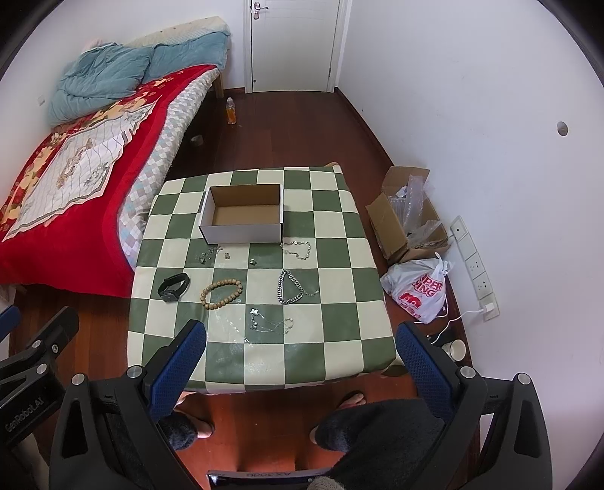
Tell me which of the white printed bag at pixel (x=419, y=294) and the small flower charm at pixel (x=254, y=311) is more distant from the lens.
the white printed bag

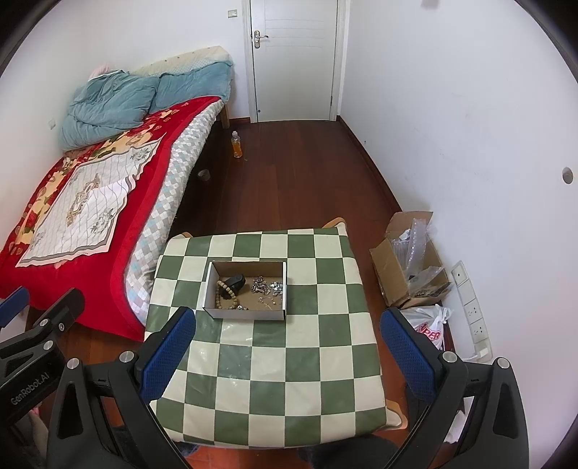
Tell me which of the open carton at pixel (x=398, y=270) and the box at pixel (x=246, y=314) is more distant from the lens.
the open carton

